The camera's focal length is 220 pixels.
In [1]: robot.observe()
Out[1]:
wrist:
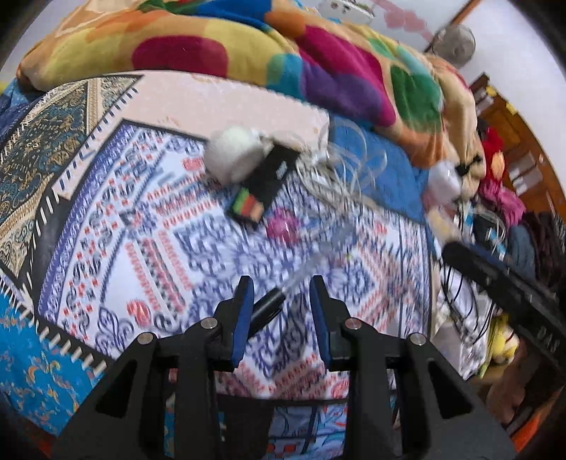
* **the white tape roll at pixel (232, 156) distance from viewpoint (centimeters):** 12.4
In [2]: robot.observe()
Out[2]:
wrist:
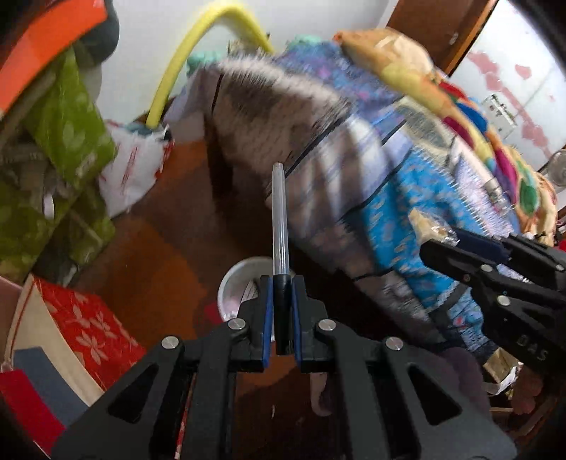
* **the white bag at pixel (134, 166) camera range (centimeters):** 57.5
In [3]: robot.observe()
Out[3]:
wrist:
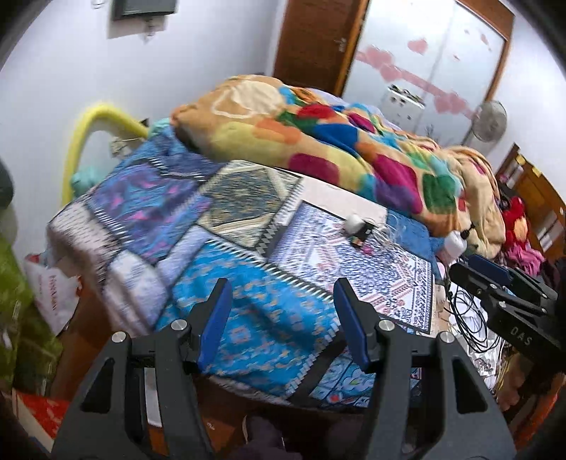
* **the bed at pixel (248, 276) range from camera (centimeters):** 32.7
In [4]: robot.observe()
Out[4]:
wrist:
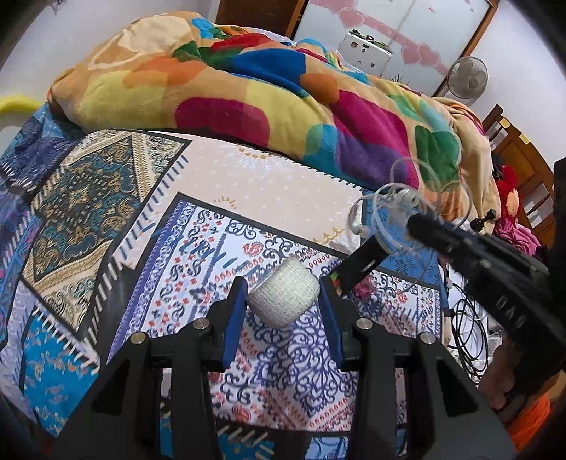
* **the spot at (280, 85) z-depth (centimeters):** 29.7
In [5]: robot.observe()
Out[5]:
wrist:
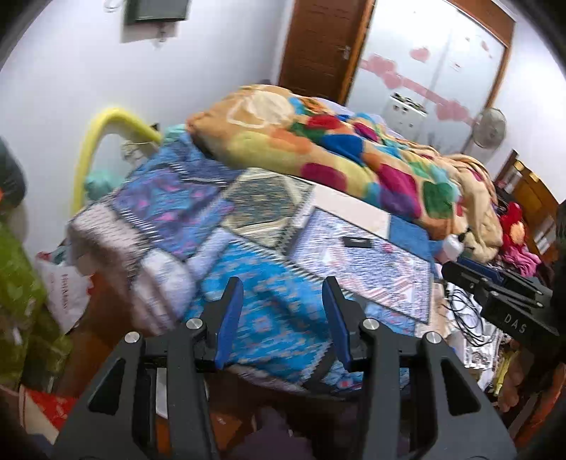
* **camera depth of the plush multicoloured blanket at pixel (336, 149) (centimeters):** 65.7
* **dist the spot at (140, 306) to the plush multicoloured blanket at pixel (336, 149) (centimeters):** 68.1
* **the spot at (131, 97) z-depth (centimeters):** 80.1
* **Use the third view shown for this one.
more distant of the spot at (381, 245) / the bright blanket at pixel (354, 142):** bright blanket at pixel (354, 142)
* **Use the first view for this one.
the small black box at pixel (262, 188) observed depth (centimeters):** 14.8
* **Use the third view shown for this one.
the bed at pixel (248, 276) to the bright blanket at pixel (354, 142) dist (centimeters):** 48.9
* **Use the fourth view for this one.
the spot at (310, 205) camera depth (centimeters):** 23.0
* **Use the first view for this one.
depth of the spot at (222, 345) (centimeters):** 6.8
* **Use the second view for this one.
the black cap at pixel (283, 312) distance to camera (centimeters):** 11.2
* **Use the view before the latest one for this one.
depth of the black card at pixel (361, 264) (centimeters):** 16.1
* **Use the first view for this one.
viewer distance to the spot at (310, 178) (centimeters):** 17.4
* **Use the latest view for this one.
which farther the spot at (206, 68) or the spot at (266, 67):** spot at (266, 67)
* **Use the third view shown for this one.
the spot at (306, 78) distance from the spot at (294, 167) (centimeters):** 246.5
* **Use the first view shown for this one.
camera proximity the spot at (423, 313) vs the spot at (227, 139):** spot at (227, 139)
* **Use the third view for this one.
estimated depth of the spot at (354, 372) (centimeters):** 29.5
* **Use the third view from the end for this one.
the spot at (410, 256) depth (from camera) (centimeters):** 41.1
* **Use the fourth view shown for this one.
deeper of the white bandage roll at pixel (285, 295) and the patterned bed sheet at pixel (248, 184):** patterned bed sheet
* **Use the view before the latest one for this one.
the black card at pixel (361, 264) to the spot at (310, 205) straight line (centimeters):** 9.2
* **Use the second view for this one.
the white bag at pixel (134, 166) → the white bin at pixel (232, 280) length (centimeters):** 50.2
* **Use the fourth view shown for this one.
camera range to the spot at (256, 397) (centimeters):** 12.6
